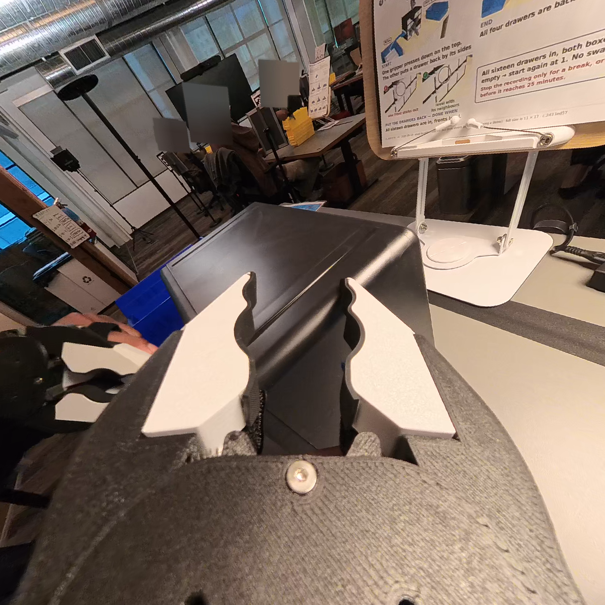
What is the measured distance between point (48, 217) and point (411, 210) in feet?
9.647

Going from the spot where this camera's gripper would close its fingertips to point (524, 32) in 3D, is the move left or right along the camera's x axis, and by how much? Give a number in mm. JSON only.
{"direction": "right", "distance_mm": 216}

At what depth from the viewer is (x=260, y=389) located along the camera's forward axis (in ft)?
0.458

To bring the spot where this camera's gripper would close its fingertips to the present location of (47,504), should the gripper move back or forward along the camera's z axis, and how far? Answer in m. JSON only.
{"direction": "forward", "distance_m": 0.498}

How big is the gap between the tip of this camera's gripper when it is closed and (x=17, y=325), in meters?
4.650

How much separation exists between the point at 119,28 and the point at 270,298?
737.6 centimetres

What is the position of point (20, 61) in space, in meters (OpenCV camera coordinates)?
(-3.851, -3.292, 3.464)

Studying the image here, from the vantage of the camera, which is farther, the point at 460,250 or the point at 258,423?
the point at 460,250

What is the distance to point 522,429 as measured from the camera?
241 millimetres

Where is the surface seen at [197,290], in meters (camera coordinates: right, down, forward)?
(-0.098, -0.012, 0.238)

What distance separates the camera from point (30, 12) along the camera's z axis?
2917mm

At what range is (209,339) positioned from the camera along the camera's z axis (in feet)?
0.292

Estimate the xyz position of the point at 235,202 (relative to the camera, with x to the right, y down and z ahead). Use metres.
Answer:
(-0.675, -1.004, 2.548)

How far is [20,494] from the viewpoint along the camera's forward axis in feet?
2.008

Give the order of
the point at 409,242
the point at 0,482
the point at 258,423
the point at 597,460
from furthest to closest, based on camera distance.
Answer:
the point at 0,482
the point at 597,460
the point at 409,242
the point at 258,423

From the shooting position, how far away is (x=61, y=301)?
401.4 centimetres

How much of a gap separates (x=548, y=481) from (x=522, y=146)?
0.327 metres

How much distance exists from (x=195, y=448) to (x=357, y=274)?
0.427 feet

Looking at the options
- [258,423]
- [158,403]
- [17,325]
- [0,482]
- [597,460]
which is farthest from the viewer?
[17,325]

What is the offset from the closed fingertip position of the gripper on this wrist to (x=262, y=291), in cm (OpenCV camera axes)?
(-2.8, 0.7, 3.8)

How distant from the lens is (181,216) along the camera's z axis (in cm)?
335.5

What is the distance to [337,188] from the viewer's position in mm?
2623

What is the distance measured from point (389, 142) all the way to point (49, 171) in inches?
281.17

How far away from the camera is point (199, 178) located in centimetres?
421.4

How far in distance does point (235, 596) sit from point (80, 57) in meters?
7.207

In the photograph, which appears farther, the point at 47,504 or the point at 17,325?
the point at 17,325

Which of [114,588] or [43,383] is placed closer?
[114,588]
